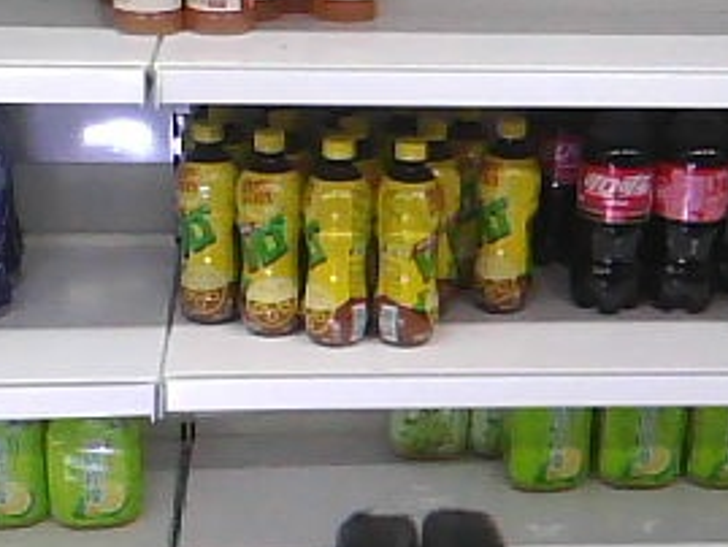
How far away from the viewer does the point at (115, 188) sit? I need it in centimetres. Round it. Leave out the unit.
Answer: 156
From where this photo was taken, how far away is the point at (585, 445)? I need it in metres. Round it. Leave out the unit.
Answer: 1.54
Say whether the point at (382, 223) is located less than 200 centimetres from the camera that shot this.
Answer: Yep.
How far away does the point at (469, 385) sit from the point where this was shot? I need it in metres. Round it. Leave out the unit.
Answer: 1.27
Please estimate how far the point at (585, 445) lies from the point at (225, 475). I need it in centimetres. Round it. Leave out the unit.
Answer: 42
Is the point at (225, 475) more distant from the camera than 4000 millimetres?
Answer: Nope.
